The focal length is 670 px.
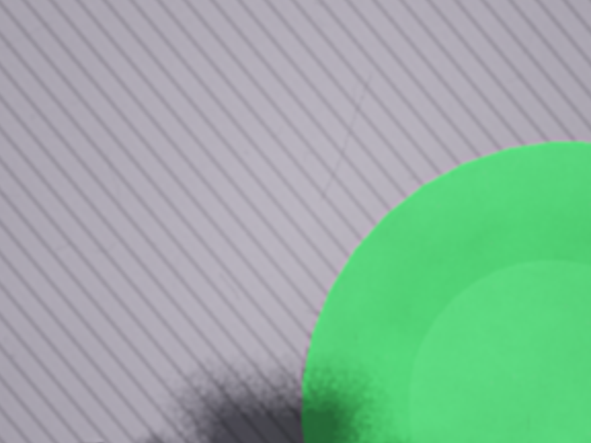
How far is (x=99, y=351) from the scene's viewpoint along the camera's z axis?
0.277 m

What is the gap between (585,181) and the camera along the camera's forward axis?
0.262 metres

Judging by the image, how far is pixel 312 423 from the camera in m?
0.249

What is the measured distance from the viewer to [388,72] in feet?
0.945

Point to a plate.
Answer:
(573, 392)

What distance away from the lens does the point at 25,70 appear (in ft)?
0.957
